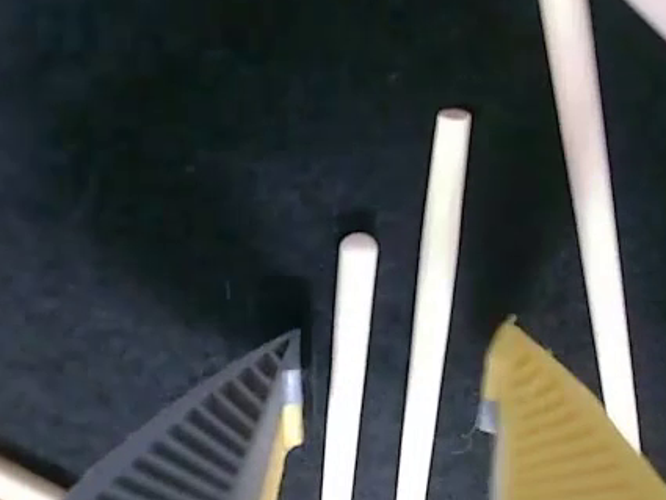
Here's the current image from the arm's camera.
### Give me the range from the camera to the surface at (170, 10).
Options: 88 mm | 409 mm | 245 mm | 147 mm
88 mm

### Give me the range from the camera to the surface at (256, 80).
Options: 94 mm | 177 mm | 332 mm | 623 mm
94 mm

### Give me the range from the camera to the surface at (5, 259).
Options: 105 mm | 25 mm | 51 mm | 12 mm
105 mm

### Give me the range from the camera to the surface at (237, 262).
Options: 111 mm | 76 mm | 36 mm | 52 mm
111 mm

